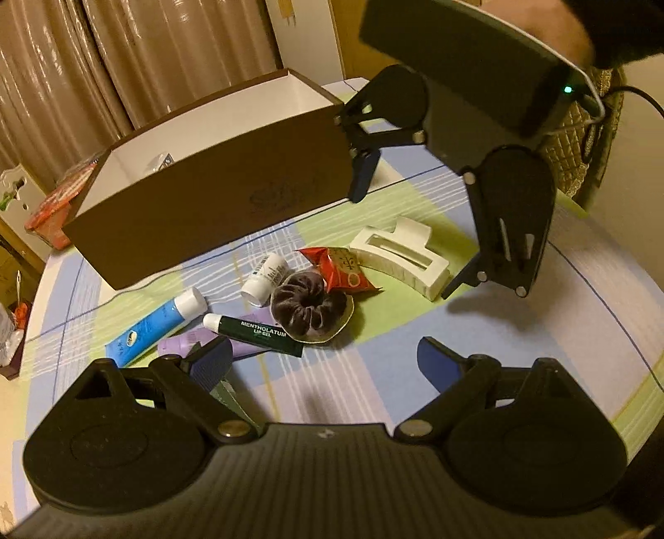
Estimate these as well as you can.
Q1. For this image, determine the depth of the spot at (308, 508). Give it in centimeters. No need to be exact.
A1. 4 centimeters

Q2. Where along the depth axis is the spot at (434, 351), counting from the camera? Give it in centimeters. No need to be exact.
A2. 11 centimeters

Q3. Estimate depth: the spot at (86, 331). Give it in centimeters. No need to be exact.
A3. 30 centimeters

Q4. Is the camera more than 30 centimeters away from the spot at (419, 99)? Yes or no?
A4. no

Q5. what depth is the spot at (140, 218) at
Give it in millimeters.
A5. 282 millimeters

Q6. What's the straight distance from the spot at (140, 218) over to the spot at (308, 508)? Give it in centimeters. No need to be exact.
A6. 32 centimeters

